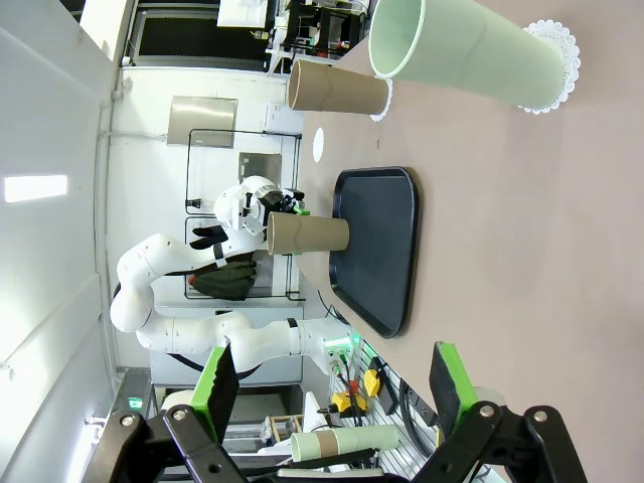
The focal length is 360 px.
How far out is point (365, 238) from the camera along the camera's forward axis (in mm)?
661

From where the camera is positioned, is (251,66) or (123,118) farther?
(251,66)

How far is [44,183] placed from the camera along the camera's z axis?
7.415ft

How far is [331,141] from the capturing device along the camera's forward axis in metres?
0.858

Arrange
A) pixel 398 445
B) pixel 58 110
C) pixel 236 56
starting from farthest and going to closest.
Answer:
pixel 236 56
pixel 58 110
pixel 398 445

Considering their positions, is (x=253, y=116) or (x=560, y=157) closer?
(x=560, y=157)

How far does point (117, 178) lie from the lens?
12.508 ft

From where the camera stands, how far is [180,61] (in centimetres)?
381.8

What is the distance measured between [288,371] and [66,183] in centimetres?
343.4

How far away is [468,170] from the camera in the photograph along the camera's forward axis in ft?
1.270

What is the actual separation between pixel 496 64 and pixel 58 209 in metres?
3.413

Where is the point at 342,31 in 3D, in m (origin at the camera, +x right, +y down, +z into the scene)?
(0.170, -1.982, 2.805)

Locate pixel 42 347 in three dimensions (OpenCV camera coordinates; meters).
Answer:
(-2.229, 0.726, 2.229)

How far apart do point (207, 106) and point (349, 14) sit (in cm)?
208.8

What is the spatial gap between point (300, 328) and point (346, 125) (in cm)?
58.6

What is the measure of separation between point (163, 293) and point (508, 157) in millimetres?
4407

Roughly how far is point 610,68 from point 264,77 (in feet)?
14.746

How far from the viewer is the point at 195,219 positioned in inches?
163.52

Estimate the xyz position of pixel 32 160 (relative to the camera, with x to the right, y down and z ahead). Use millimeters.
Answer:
(-2132, -703, 2006)

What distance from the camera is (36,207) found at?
216.6 centimetres

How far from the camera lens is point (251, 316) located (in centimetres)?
430.5

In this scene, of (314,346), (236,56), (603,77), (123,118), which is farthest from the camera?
(236,56)

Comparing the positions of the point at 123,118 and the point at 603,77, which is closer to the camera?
the point at 603,77
